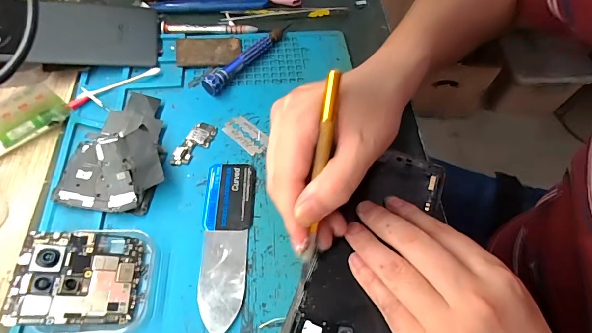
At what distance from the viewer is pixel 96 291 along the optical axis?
0.713 ft

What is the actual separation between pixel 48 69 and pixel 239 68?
0.163 m

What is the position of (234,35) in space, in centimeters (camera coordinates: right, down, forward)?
(-6.1, -13.2, 35.9)

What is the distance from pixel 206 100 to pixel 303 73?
94mm

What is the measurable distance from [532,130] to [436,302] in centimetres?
137.4

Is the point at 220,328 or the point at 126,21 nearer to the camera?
the point at 220,328

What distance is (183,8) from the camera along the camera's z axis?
373mm

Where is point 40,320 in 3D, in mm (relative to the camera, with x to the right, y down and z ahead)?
(-143, 86, 200)

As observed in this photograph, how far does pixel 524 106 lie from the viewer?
1256 mm

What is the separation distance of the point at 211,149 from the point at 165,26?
0.496 ft

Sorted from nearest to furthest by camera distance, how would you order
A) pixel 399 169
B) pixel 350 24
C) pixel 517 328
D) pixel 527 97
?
pixel 517 328
pixel 399 169
pixel 350 24
pixel 527 97

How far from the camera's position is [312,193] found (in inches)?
7.96

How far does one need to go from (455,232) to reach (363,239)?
56mm

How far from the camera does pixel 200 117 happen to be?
305 millimetres

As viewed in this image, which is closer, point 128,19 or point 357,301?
point 357,301

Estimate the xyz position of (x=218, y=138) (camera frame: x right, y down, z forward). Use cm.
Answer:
(-6.4, -2.3, 29.6)

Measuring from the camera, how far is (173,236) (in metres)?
0.251

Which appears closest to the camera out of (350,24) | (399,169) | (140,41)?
(399,169)

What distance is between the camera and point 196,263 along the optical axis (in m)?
0.242

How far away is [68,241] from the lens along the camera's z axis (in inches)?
8.83

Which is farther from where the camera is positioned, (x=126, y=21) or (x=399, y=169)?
(x=126, y=21)

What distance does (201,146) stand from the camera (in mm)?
289

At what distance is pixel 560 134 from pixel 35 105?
1530 millimetres
